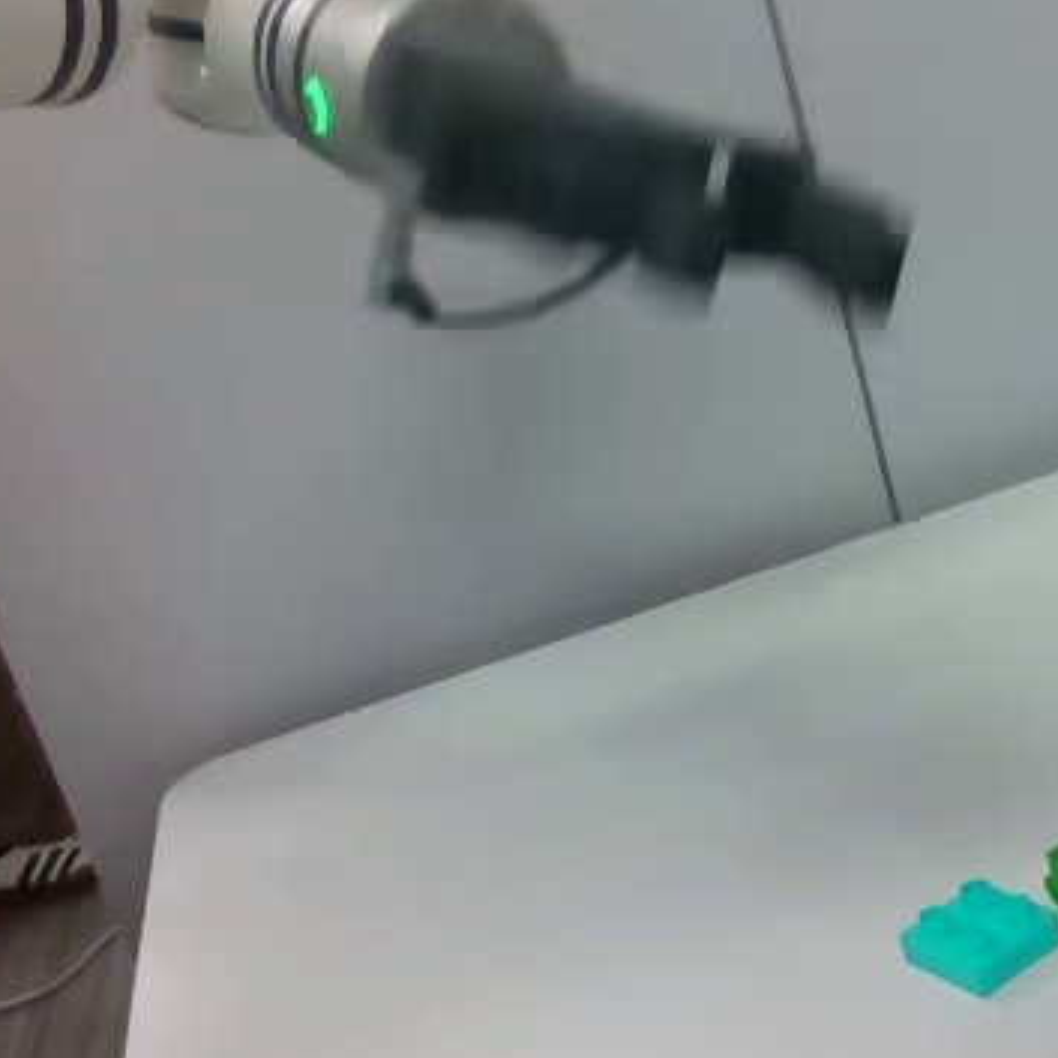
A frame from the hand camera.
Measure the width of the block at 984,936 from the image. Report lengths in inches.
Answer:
1.4
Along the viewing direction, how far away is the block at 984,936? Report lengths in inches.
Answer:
19.6
